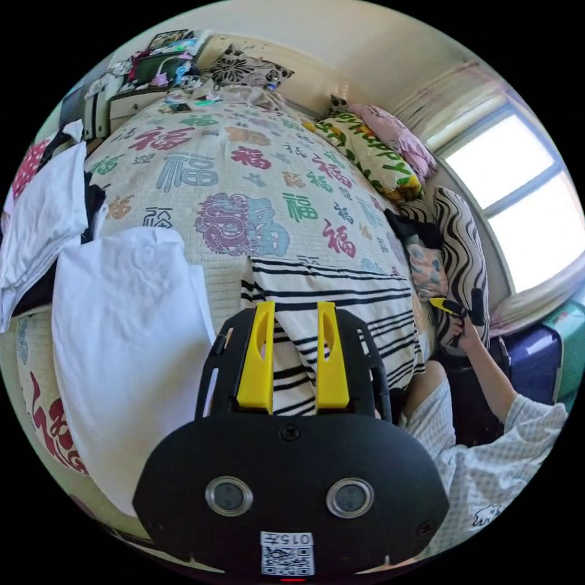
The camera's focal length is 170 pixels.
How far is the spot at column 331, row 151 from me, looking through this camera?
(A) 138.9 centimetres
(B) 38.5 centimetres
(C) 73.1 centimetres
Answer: C
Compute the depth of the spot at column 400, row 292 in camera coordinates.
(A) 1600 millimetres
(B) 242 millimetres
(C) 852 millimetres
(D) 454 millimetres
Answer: D
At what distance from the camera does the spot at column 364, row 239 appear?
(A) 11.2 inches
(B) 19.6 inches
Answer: B
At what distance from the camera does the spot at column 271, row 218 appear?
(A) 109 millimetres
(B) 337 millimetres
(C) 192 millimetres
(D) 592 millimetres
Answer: B
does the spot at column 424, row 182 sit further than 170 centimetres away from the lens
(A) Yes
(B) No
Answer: B
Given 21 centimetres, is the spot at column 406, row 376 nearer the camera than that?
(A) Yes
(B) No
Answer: B
